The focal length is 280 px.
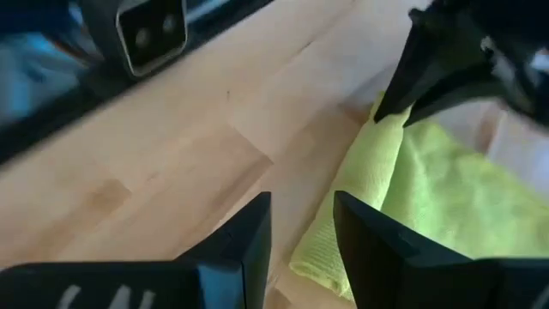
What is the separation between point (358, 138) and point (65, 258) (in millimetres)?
182

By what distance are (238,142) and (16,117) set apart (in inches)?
4.71

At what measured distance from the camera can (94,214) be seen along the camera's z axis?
5.48 inches

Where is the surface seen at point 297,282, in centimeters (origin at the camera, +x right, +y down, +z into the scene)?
(1.1, 7.0, 15.3)

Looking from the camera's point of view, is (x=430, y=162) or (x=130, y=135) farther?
(x=430, y=162)

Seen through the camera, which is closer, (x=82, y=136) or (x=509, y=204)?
(x=82, y=136)

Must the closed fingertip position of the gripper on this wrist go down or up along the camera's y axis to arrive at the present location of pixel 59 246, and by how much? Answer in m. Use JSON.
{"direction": "down", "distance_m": 0.024}

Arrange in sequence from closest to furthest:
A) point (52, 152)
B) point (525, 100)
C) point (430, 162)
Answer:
point (52, 152) < point (525, 100) < point (430, 162)

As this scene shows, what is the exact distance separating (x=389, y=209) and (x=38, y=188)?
20.1cm

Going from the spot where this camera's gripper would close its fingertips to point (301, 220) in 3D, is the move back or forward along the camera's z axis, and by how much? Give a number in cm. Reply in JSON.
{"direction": "forward", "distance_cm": 5.9}

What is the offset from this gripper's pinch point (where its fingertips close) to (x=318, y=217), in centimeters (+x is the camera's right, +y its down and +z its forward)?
(1.5, 1.9, 6.0)

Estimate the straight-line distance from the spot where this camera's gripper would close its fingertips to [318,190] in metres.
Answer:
0.073

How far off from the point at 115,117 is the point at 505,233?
27.9cm

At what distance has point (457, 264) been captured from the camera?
0.044m

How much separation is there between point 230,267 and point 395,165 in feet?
0.539

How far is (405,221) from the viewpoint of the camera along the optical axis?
182mm

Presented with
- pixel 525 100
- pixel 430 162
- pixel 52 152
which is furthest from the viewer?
pixel 430 162

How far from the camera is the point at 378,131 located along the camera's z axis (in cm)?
19.1

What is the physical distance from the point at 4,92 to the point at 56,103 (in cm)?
2.5

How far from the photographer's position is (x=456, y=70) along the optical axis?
0.172m

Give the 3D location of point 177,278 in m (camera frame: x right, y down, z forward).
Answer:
(-0.012, 0.015, 0.035)

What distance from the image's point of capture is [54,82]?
0.160 meters

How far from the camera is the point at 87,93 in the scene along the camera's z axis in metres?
0.163

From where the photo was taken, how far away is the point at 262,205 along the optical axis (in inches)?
3.48

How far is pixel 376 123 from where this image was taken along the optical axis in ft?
0.652

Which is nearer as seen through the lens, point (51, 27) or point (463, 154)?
point (51, 27)

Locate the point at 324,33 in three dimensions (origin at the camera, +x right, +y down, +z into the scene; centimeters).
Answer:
(4.2, -10.8, 24.5)
